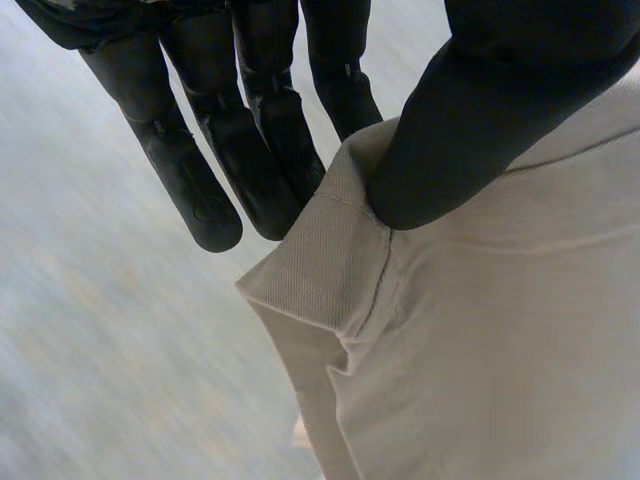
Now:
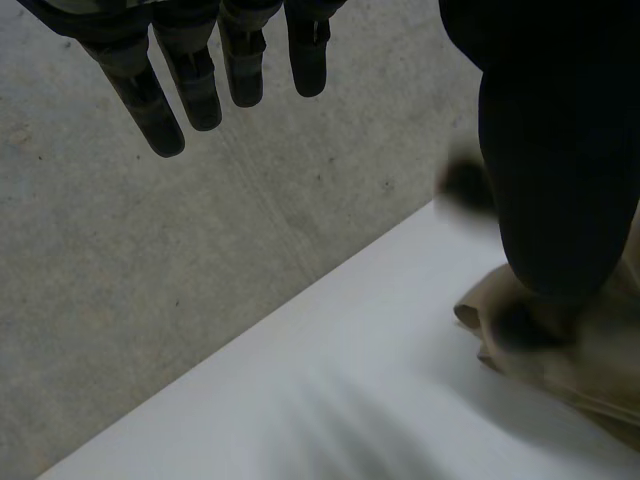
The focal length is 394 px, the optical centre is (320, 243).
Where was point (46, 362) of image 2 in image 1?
out of view
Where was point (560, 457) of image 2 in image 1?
out of view
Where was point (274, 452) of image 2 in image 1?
out of view
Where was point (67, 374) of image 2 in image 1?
out of view
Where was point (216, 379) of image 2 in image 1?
out of view
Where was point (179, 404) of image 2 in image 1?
out of view
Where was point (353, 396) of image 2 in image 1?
out of view
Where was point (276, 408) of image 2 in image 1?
out of view
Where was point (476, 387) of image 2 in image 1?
out of view
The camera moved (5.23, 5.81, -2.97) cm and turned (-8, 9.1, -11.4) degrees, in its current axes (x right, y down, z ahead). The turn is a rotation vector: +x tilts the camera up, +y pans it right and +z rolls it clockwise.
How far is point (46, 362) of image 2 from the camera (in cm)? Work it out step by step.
Match in image 1: out of view, so can't triangulate
Depth: about 55.1 cm
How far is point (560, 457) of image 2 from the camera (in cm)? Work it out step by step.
Match in image 1: out of view, so can't triangulate
Depth: about 21.0 cm
